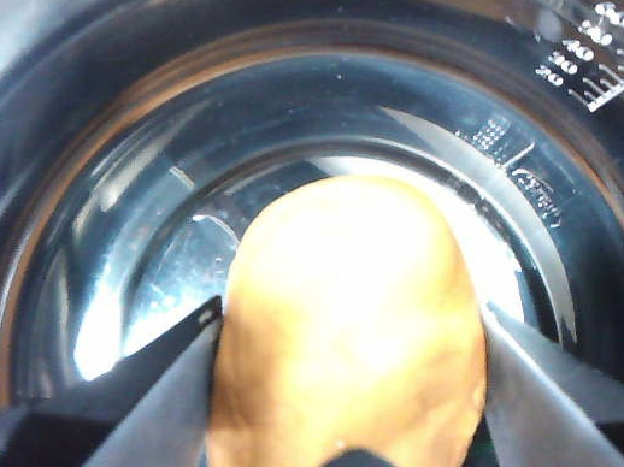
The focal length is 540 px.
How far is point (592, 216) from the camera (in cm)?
15.1
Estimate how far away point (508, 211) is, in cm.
16.9
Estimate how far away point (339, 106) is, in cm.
16.0
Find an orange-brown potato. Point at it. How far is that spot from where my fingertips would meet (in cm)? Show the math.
Where the fingertips would meet: pixel (348, 310), depth ≈ 13.4 cm
Orange-brown potato: pixel (352, 344), depth ≈ 9.9 cm
Forward = object depth − fingertip depth = 9.9 − 13.4 = -3.5 cm
Right of the fingertips ≈ 0.1 cm
Down from the fingertips ≈ -0.1 cm
Distance = √(forward² + right² + down²) = √((-3.5)² + 0.1² + (-0.1)²) = 3.5 cm
